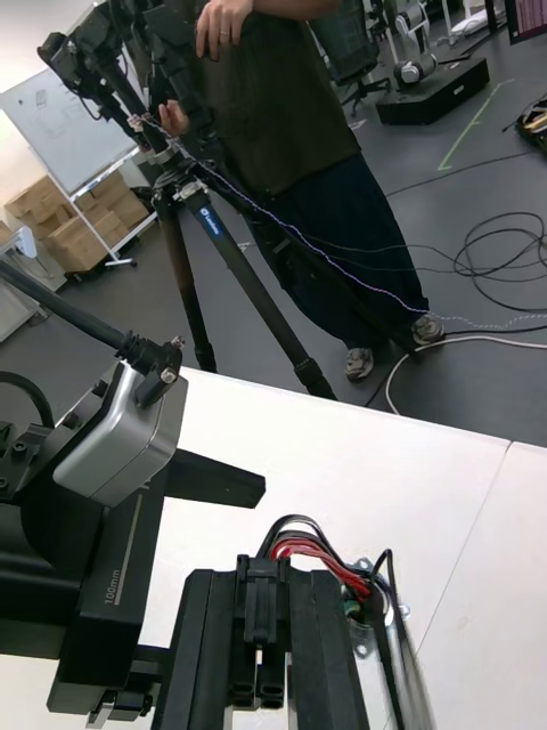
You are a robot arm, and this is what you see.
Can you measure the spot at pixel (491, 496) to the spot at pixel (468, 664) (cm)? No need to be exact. I'd say 15 cm.
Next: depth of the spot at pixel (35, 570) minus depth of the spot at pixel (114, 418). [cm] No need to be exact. 2 cm, approximately.
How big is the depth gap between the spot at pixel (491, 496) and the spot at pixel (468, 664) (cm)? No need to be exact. It's 9 cm farther away.
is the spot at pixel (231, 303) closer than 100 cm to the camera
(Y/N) N
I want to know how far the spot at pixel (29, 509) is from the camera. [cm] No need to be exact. 17 cm.
